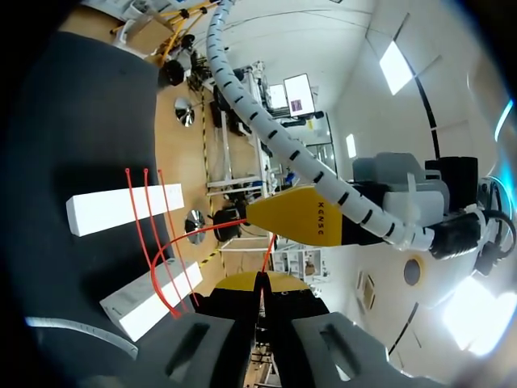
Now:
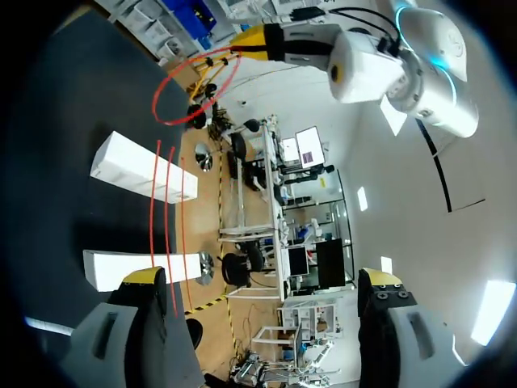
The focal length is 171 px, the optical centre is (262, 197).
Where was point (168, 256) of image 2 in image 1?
[172, 281]
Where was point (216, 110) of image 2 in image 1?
[196, 59]
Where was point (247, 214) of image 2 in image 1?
[234, 161]
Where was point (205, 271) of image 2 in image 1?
[197, 229]
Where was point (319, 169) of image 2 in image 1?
[308, 115]
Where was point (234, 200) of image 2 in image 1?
[220, 150]
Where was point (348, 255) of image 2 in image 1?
hidden
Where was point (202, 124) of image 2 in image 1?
[180, 80]
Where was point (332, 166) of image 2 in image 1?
[321, 113]
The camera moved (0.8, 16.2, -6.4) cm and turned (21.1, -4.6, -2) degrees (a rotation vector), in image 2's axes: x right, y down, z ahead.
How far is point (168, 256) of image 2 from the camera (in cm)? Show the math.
Same point in image 1: (172, 281)
Lens distortion: too large to triangulate
Estimated depth ~ 30.4 cm
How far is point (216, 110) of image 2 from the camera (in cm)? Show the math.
Same point in image 1: (196, 59)
Lens distortion: too large to triangulate
Estimated depth ~ 236.1 cm
